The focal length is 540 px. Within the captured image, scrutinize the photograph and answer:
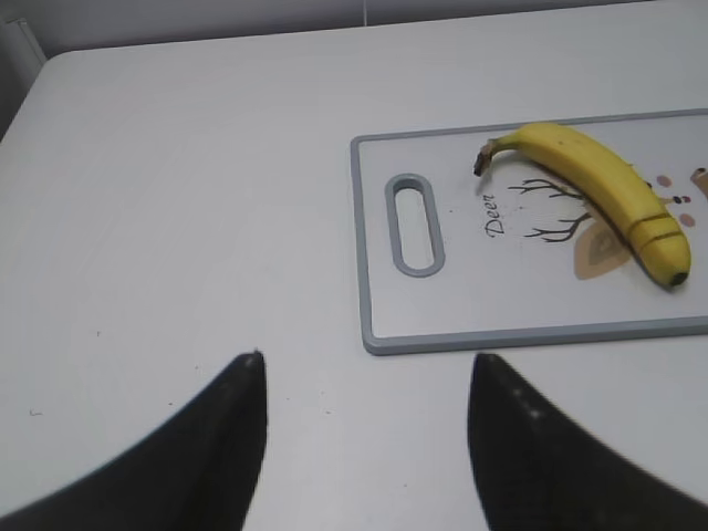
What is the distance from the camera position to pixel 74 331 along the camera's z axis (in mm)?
403

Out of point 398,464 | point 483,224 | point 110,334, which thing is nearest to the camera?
point 398,464

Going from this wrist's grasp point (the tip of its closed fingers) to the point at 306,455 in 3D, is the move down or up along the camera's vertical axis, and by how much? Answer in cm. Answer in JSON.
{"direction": "down", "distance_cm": 9.4}

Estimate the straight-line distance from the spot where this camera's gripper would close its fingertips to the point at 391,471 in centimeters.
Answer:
22.7

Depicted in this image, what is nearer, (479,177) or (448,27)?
(479,177)

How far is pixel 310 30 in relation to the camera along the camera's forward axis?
0.680 meters

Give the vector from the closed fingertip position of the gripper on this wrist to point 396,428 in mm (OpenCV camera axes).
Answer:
(23, 80, 219)

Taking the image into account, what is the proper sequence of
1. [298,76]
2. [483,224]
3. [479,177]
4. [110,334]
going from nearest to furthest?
[110,334] → [483,224] → [479,177] → [298,76]

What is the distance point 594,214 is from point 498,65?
226mm

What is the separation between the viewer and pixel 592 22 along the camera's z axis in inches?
24.43

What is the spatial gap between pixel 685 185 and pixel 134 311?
1.463 feet

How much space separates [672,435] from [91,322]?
0.397m

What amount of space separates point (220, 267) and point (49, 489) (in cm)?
18.3

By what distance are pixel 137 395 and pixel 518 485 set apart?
0.333 meters

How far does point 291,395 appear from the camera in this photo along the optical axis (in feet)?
1.175

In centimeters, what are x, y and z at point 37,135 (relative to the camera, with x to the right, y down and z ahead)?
(-32.6, -11.5, 55.9)

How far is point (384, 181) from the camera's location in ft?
1.549

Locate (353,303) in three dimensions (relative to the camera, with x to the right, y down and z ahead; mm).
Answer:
(-2, 41, 401)

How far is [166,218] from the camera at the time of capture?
47.0cm

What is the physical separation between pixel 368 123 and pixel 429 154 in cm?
8.0

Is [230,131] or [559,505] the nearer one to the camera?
[559,505]

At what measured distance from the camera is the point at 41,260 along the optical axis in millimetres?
450

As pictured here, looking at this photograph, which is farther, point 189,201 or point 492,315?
point 189,201

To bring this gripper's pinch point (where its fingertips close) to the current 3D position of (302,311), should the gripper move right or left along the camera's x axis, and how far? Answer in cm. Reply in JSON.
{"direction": "left", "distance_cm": 4.2}

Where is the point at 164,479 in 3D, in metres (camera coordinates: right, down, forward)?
(-0.025, 0.030, 0.072)

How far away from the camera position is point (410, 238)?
43.1 cm

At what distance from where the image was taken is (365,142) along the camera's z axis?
0.508 meters
